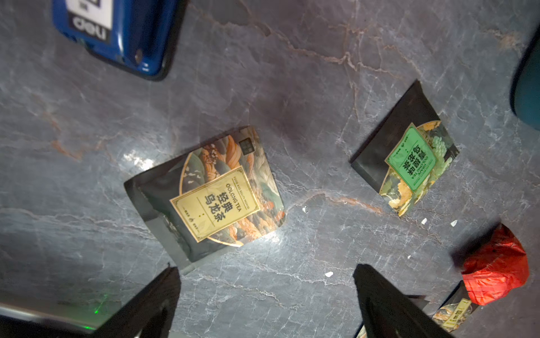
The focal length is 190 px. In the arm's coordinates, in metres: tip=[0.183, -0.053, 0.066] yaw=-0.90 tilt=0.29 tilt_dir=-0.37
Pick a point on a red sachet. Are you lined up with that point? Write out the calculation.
Red sachet: pixel (488, 263)
Spot straight below the gripper: (250, 214)
Error right in the image ~ 0.259 m
Error up in the image ~ -0.083 m
Image right, in the arm's axes = (cos(yaw), sin(yaw)) = (cos(-0.90), sin(-0.90)) = (0.622, -0.783)
Image up, in the arm's axes = (-sin(yaw), cos(yaw)) = (0.783, 0.622)
Move = error right * image right + error up * image up = 0.259 * (0.622, -0.783) + (-0.083) * (0.783, 0.622) = (0.096, -0.254) m
New position = tip + move = (0.183, -0.053) + (0.096, -0.254) = (0.279, -0.307) m
Length of the move = sqrt(0.096**2 + (-0.254)**2) = 0.272 m
Lined up (within 0.02 m)? 0.272 >= 0.02, so no
